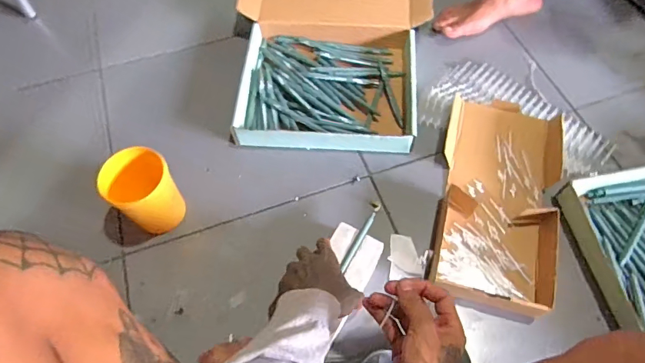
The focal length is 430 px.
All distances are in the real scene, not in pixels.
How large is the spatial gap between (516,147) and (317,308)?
1.529ft

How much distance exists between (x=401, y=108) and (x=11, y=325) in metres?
0.61

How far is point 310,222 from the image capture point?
2.190 feet

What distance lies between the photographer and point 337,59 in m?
0.80

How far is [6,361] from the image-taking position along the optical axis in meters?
0.29

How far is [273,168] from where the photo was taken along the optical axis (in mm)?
728

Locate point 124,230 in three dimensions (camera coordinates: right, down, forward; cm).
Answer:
(-30.9, 7.6, 68.2)

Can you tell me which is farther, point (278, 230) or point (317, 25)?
point (317, 25)

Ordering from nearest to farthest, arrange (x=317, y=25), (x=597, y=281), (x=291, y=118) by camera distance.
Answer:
(x=597, y=281)
(x=291, y=118)
(x=317, y=25)

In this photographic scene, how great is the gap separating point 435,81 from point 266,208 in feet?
1.29

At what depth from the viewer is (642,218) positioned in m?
0.63

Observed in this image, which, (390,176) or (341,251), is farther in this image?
(390,176)

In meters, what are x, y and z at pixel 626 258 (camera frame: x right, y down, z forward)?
(0.433, 0.110, 0.598)

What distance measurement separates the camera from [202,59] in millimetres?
810

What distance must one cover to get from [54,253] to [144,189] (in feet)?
0.96

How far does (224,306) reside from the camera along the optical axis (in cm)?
61.8

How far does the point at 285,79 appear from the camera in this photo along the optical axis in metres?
0.77

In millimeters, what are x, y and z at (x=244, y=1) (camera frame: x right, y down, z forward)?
(-150, -344, 818)

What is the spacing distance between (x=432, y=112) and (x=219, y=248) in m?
0.44

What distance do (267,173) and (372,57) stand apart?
29.6cm

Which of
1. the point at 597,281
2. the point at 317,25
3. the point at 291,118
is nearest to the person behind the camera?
the point at 597,281

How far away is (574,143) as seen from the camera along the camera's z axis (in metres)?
0.73
